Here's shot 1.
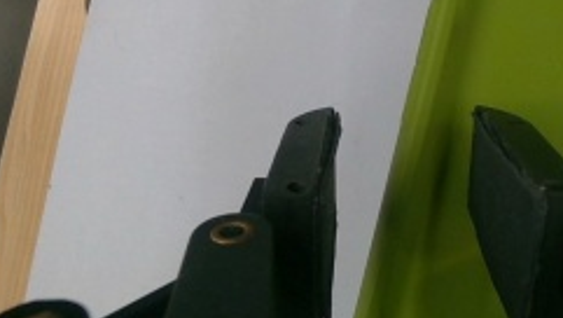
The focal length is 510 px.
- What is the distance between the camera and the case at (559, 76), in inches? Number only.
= 4.3
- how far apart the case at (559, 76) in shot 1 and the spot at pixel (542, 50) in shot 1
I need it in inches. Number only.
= 0.3
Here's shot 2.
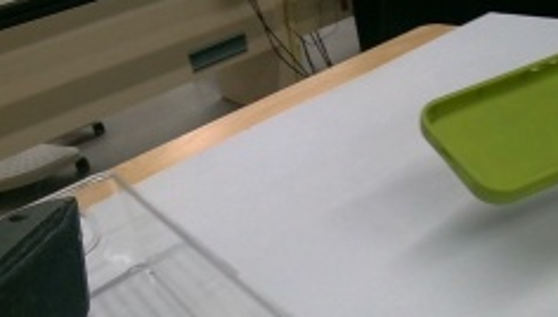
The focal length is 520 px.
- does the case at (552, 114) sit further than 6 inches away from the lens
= yep
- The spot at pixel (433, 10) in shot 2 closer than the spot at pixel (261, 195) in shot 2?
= nope
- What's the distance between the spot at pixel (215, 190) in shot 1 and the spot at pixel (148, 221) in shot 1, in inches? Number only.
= 2.0
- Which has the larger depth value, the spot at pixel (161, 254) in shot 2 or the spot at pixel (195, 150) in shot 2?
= spot at pixel (195, 150) in shot 2
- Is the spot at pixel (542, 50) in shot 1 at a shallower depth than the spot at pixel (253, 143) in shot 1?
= yep
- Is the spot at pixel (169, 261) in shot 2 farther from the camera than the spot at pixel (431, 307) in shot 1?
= yep
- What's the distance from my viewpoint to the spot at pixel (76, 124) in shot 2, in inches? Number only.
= 58.1
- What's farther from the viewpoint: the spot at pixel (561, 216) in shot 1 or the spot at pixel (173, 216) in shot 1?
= spot at pixel (173, 216) in shot 1
